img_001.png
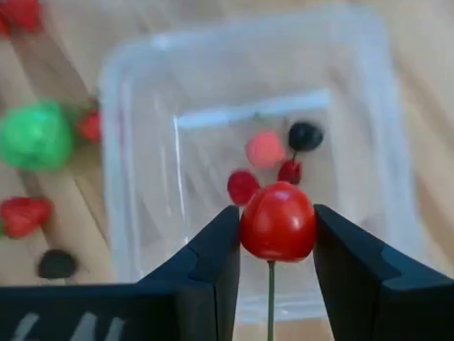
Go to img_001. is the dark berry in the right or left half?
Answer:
right
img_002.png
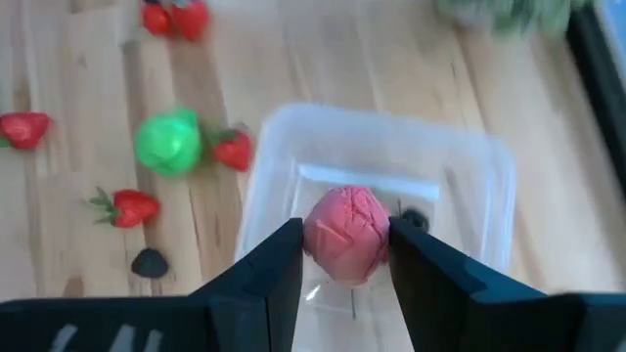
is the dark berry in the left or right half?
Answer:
left
